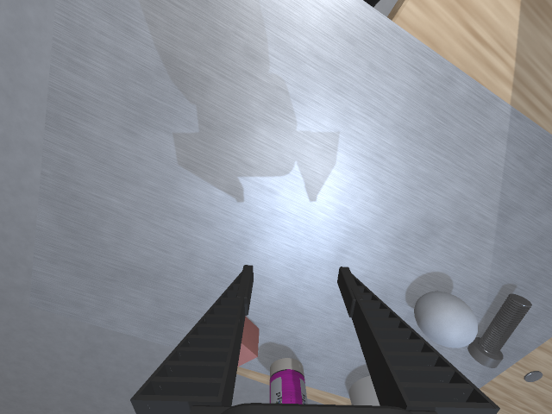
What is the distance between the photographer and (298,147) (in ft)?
0.65

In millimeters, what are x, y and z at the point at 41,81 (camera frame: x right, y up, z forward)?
(-831, 445, 764)

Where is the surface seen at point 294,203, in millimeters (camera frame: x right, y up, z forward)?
(19, 4, 218)

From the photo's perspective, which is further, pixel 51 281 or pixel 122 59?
pixel 51 281

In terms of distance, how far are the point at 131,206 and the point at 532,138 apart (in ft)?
1.27

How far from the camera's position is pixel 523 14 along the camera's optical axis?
163 millimetres

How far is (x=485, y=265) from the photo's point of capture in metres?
0.25

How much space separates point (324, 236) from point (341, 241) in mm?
21

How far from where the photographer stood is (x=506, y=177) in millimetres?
211

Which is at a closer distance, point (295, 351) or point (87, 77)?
point (87, 77)

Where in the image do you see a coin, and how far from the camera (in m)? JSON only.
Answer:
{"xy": [533, 376], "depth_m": 0.336}

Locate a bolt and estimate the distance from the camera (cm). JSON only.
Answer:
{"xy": [499, 331], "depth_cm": 26.7}

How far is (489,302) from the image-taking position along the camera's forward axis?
275mm

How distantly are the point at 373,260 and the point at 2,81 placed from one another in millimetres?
1299

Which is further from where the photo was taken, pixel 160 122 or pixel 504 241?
pixel 504 241

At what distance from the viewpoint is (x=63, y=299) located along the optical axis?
26.1 centimetres

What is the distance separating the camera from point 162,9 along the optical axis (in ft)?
0.52

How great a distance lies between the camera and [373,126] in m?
0.19

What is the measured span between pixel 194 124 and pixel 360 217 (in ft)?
0.60

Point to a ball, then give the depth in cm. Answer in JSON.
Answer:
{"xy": [446, 319], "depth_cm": 22.2}
